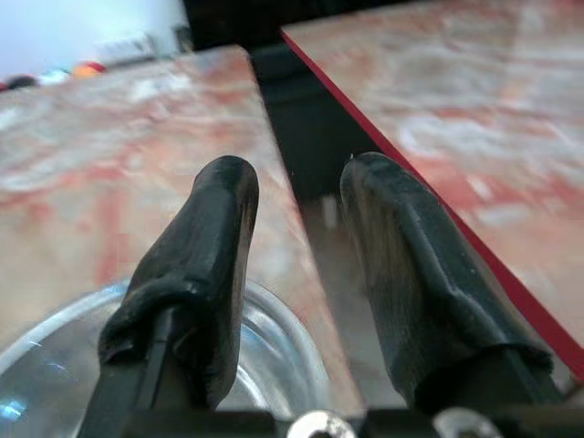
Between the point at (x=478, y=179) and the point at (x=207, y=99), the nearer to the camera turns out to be the point at (x=478, y=179).
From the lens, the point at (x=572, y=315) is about 6 inches away.
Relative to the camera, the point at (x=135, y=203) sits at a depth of 12 inches.
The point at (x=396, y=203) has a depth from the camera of 3 inches.
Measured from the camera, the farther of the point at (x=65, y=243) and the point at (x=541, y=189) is the point at (x=65, y=243).
